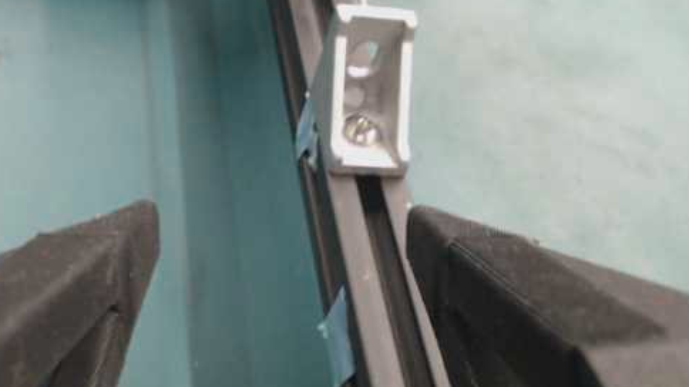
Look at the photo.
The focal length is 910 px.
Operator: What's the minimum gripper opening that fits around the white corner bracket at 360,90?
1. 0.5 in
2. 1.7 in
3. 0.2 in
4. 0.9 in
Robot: 4
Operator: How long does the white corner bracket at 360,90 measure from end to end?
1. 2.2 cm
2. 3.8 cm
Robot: 2
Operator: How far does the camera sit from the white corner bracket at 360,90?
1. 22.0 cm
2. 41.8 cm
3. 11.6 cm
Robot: 1
